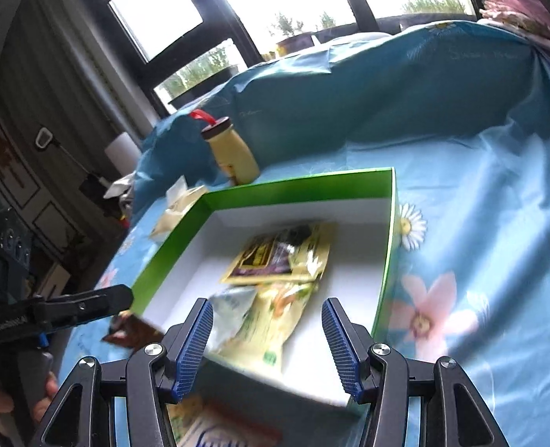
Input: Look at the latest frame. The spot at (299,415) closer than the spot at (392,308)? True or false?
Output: true
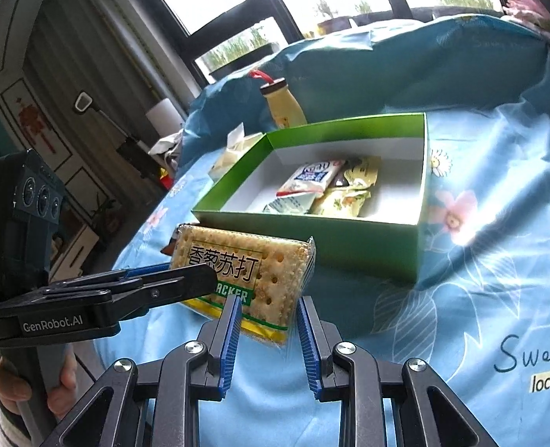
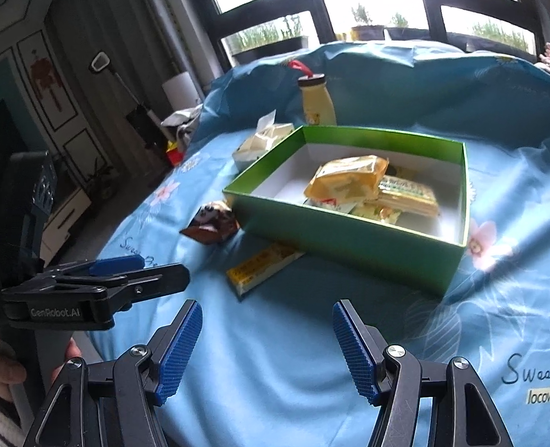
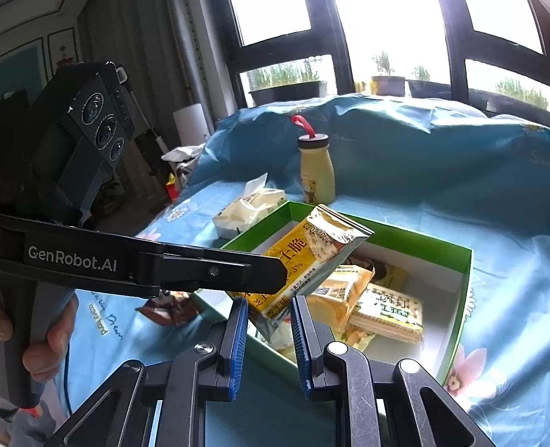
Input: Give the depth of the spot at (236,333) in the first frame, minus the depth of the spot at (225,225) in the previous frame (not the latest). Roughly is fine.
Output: -8cm
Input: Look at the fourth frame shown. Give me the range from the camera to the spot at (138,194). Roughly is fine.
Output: around 214cm
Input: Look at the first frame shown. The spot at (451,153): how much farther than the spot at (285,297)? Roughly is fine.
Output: around 7cm
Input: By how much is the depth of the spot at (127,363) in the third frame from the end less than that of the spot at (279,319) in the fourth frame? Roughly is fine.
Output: 6cm
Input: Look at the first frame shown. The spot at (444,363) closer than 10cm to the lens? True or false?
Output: true
